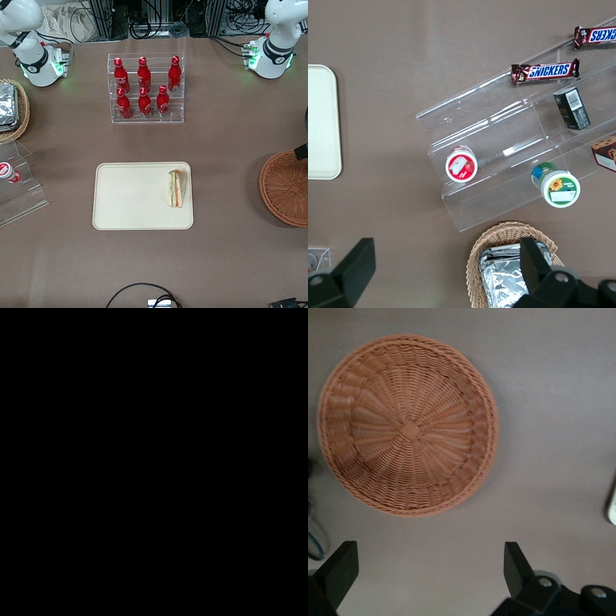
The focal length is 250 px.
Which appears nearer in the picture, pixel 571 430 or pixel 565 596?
pixel 565 596

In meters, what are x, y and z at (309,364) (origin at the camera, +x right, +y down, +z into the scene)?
(-0.264, -0.168, 0.417)

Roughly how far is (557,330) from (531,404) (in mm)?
122

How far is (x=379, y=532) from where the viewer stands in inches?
19.86

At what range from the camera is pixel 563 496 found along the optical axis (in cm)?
48.9

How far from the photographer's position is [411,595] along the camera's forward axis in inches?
21.59

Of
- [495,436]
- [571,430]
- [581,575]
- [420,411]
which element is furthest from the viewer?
[581,575]

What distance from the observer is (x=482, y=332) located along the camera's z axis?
16.15 inches

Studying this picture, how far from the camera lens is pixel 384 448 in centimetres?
44.3

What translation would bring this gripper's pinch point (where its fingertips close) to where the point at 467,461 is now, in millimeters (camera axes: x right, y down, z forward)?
(27, -55, 284)

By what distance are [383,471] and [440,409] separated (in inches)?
6.09

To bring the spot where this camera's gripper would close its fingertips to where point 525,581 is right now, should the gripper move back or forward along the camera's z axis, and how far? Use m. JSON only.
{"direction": "back", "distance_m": 0.050}

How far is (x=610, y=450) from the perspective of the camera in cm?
46.6

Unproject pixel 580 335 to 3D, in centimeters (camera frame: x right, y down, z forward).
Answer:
(19.2, -20.6, 41.4)

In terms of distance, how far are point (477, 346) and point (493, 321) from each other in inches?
1.74

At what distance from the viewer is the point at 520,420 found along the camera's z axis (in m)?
0.45

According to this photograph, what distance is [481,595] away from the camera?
0.55m

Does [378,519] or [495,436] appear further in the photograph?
[378,519]

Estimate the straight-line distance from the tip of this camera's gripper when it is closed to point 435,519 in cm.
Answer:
34.3

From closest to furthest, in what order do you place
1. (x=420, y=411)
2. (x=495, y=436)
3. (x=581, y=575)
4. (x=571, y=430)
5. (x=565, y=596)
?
(x=565, y=596), (x=495, y=436), (x=420, y=411), (x=571, y=430), (x=581, y=575)

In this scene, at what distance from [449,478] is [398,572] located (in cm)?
25.2

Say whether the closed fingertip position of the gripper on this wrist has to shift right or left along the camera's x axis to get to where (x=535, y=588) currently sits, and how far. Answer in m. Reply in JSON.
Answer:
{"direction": "right", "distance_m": 0.049}

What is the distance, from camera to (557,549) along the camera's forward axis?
520 mm

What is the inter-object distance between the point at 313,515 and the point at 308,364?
291mm

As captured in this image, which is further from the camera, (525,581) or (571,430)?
(571,430)

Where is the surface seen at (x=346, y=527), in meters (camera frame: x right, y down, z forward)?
(-0.240, 0.136, 0.501)

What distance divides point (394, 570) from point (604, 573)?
45.1 centimetres
